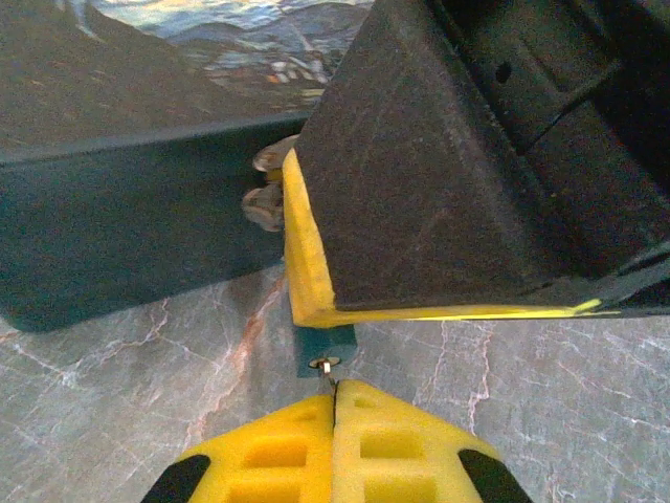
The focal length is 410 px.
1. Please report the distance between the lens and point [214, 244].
Estimated at 4.9 in.
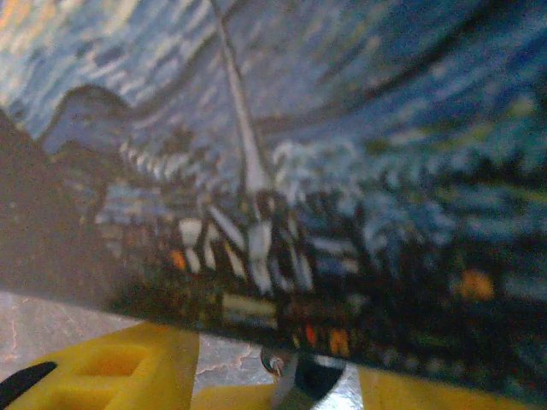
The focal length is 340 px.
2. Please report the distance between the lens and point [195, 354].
Estimated at 3.6 in.
